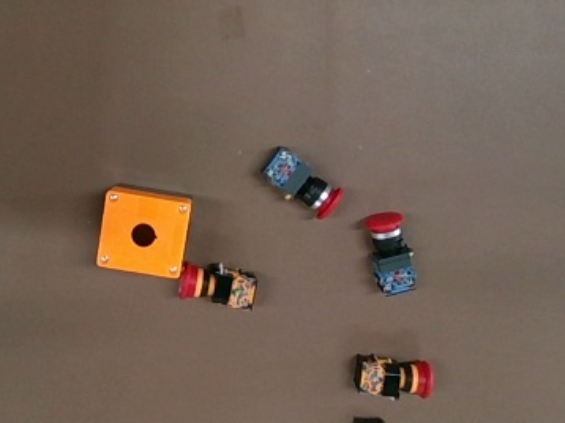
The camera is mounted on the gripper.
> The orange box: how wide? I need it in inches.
3.0 in
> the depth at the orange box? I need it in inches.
22.0 in
